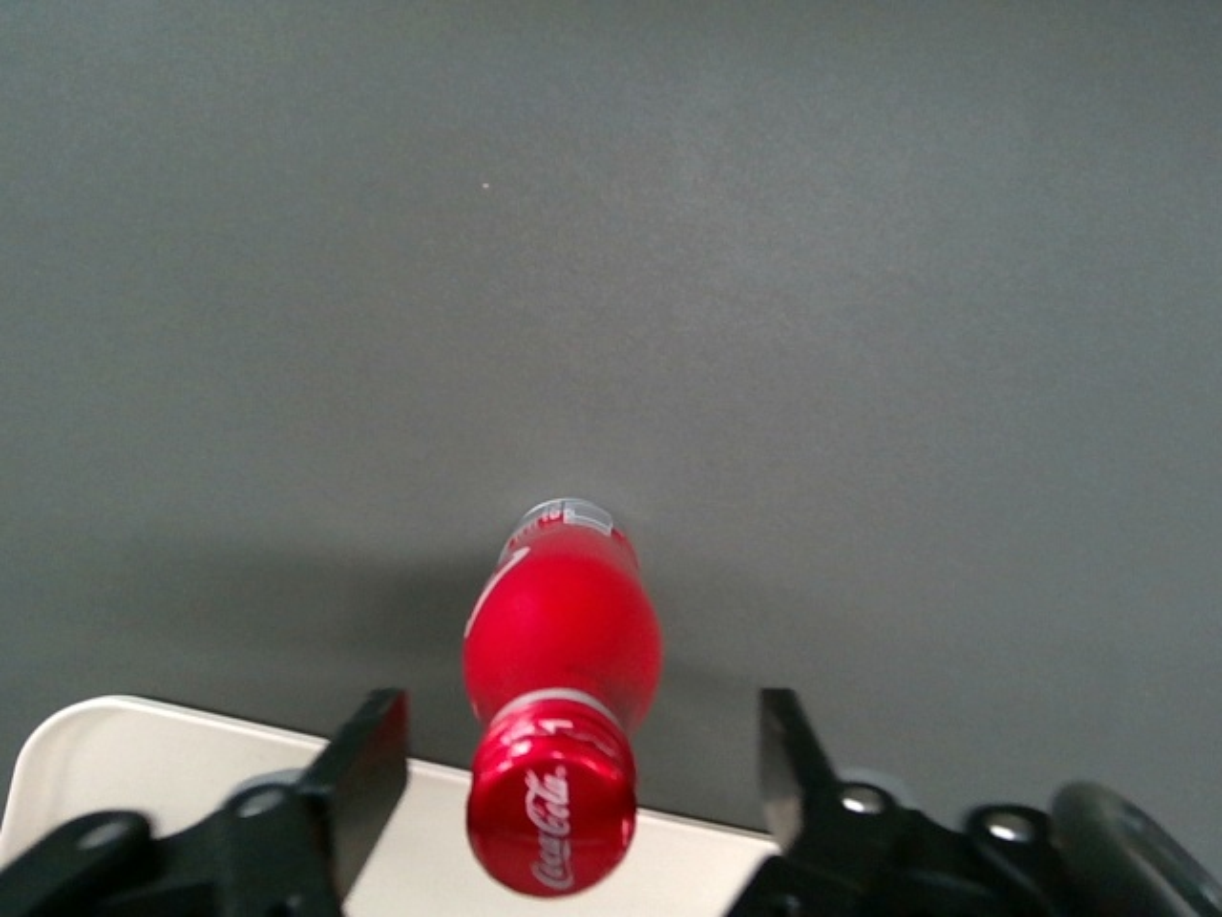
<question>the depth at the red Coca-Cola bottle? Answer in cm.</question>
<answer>The z-distance from the camera to the red Coca-Cola bottle is 14.4cm.</answer>
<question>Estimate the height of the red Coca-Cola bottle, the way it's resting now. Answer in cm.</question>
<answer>In this pose, the height of the red Coca-Cola bottle is 18.0cm.</answer>
